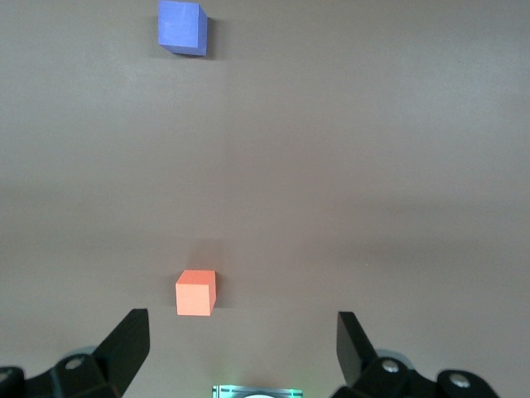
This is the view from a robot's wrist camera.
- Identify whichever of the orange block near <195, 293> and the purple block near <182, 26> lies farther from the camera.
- The orange block.
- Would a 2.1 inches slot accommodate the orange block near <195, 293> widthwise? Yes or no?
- No.
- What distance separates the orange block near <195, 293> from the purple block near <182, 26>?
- 43.6 centimeters.
